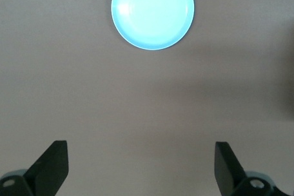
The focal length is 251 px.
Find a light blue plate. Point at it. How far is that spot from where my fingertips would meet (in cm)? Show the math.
Where the fingertips would meet: at (141, 155), depth ≈ 16.4 cm
Light blue plate: at (153, 7), depth ≈ 57.0 cm
Forward = object depth - fingertip depth = 57.0 - 16.4 = 40.6 cm
Right of the fingertips ≈ 0.2 cm
Down from the fingertips ≈ -18.5 cm
Straight-line distance = sqrt(forward^2 + right^2 + down^2) = sqrt(40.6^2 + 0.2^2 + (-18.5)^2) = 44.6 cm
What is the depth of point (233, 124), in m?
0.62
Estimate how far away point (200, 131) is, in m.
0.62
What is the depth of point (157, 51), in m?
0.59
